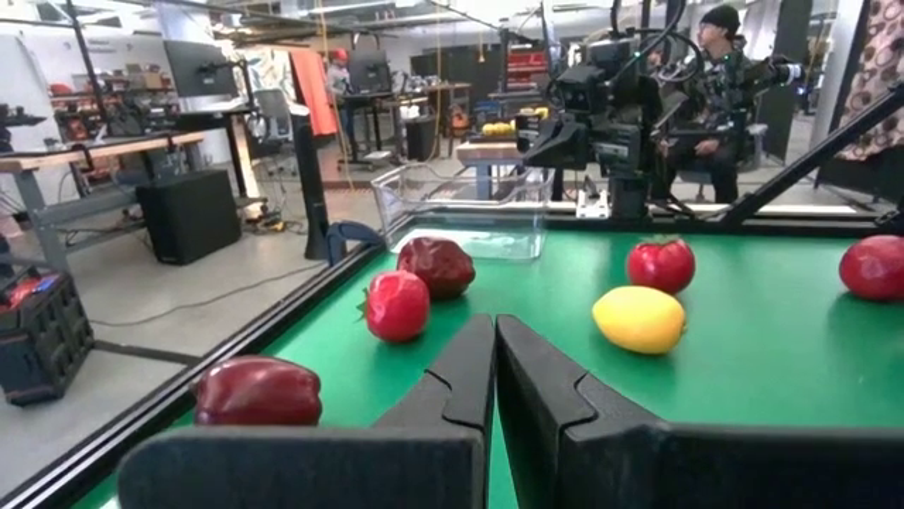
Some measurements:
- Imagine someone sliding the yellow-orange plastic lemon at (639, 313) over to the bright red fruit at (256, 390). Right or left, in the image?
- Left.
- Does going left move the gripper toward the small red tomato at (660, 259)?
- No.
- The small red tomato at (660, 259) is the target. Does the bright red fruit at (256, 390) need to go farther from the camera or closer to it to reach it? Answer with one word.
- Farther.
